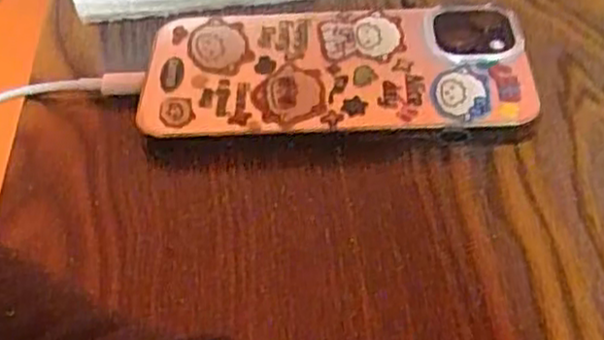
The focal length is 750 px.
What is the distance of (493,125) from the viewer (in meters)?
0.26

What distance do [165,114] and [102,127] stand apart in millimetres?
25

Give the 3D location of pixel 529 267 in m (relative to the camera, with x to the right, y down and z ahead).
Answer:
(0.070, 0.030, 0.231)

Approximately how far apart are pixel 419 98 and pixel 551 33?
68 mm

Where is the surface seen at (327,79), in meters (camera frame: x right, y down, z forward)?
(0.009, -0.033, 0.274)

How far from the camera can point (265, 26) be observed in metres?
0.29

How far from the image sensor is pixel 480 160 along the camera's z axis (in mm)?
256

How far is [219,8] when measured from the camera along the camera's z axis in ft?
1.03

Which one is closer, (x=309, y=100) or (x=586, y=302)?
(x=586, y=302)

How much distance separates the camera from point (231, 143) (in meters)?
0.26

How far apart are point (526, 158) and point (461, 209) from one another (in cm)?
3.1

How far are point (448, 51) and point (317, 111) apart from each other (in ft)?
0.19

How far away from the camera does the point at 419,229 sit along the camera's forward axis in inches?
9.51

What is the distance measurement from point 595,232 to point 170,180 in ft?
0.46

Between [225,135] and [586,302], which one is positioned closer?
[586,302]

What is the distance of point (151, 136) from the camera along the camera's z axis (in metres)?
0.27

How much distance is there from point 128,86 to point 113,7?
0.145ft

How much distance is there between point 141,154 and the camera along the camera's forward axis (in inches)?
10.51

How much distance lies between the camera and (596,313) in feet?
0.71

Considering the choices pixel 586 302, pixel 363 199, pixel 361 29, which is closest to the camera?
pixel 586 302

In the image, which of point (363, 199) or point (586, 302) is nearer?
point (586, 302)

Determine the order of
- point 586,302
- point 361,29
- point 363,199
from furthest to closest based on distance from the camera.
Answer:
point 361,29
point 363,199
point 586,302

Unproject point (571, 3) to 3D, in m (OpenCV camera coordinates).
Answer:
(0.111, -0.069, 0.312)
